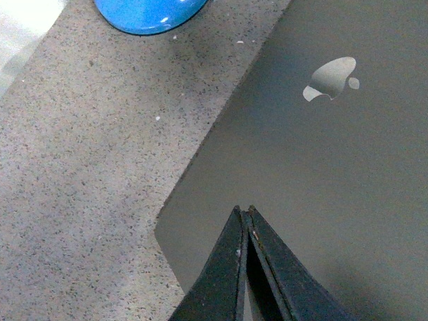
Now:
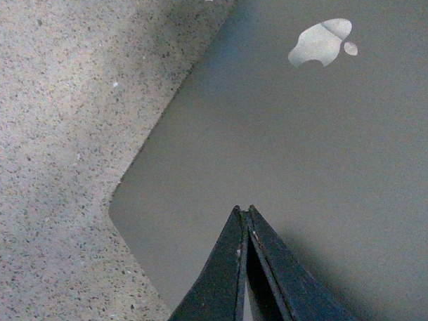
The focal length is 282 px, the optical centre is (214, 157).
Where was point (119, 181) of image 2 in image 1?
[163, 205]
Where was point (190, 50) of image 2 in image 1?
[223, 88]
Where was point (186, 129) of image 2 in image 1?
[222, 159]
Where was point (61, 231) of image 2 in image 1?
[112, 248]
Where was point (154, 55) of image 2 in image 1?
[191, 92]
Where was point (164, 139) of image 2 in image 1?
[202, 168]
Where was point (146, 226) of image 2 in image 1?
[187, 245]
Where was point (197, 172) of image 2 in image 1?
[232, 198]
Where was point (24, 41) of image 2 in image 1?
[78, 80]
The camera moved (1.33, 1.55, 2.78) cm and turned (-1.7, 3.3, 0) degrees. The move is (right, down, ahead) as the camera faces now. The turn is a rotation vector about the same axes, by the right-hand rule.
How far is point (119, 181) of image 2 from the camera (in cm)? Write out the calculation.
In image 1: (163, 205)
Lens distortion: small
Without the rotation = (163, 205) rotated by (1.7, -3.3, 0) degrees = (146, 197)
Shift in x = 146 - 119 = 27 px
Pixels from centre = 146 - 214 = -68 px
Depth = (focal length × move right - pixels from centre × move ahead) / shift = (282 × 1.33 - (-68) × 2.78) / 27 = (375.06 - (-189.04)) / 27 = 564.1 / 27 = 20.9 cm
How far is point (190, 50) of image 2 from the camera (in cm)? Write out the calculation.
In image 1: (223, 88)
Lens distortion: small
Without the rotation = (223, 88) rotated by (1.7, -3.3, 0) degrees = (207, 79)
Shift in y = 79 - 50 = 29 px
Pixels from centre = 79 - 157 = -78 px
Depth = (focal length × move down - pixels from centre × move ahead) / shift = (282 × 1.55 - (-78) × 2.78) / 29 = (437.1 - (-216.84)) / 29 = 653.94 / 29 = 22.5 cm
